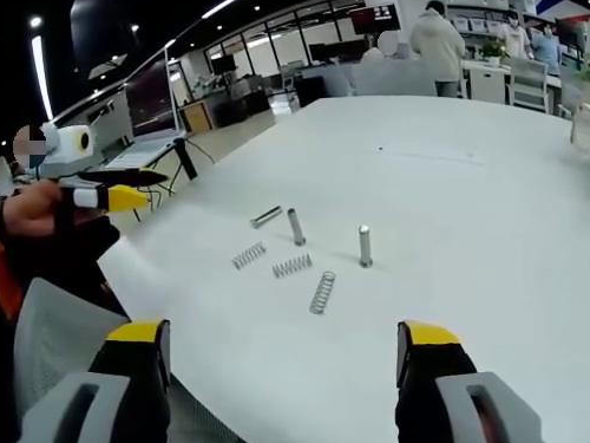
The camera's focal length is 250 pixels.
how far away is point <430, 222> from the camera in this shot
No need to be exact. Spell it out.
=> three hundred thirty millimetres
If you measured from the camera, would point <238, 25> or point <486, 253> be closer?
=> point <486, 253>
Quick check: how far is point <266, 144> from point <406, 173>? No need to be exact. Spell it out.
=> four hundred seventy-eight millimetres
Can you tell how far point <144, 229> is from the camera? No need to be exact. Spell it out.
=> five hundred thirty-three millimetres
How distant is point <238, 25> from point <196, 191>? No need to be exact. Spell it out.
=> six thousand twenty-two millimetres
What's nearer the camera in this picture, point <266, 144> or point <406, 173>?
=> point <406, 173>
